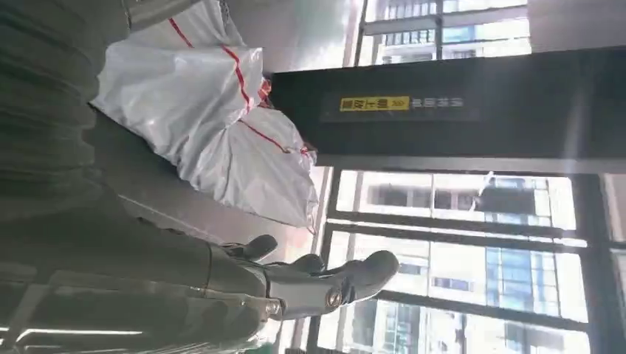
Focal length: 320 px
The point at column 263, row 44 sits 46.8 cm from the camera.
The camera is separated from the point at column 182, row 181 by 32.6 cm.
